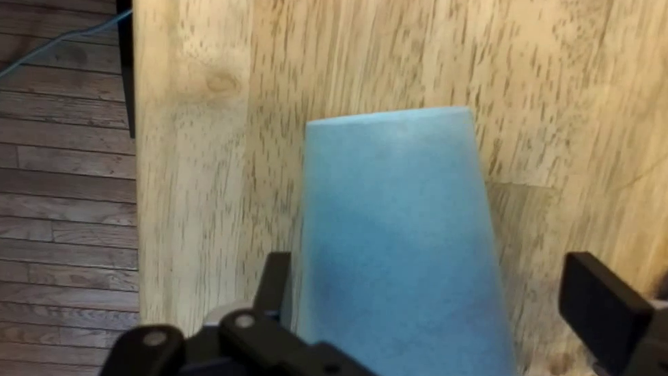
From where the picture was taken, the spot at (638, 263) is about 22.1 centimeters away.
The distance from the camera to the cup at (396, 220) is 17.5 centimeters.
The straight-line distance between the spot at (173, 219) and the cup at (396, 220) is 9.3 centimeters.
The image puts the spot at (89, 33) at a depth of 104.4 centimeters.
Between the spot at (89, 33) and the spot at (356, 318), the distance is 107.2 centimeters.
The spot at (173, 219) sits 20.5 centimeters from the camera.
